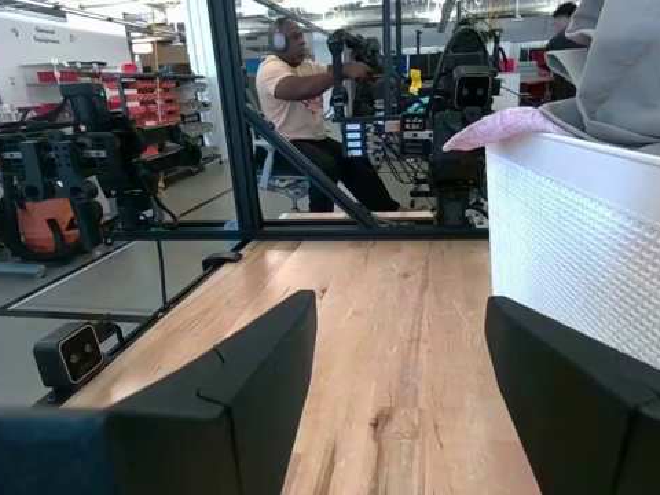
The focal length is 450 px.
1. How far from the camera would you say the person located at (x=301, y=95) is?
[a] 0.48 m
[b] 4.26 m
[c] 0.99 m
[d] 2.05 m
[d] 2.05 m
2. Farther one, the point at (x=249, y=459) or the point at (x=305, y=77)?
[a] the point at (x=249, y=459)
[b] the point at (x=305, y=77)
[b] the point at (x=305, y=77)
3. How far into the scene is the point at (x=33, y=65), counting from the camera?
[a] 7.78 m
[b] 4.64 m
[b] 4.64 m
